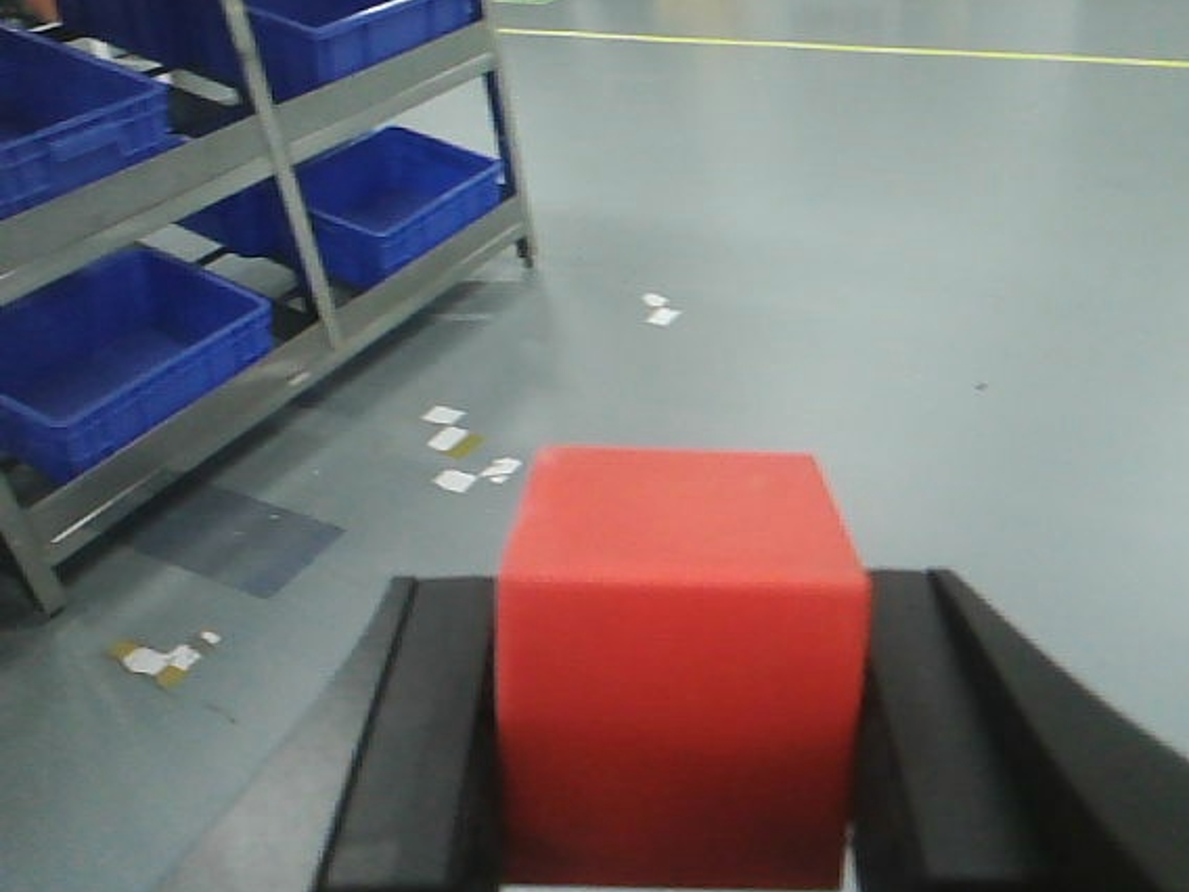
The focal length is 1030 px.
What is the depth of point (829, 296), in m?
2.18
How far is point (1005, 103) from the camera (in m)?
3.06
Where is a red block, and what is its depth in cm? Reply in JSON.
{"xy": [685, 587], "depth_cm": 9.7}
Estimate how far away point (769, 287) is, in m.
2.25
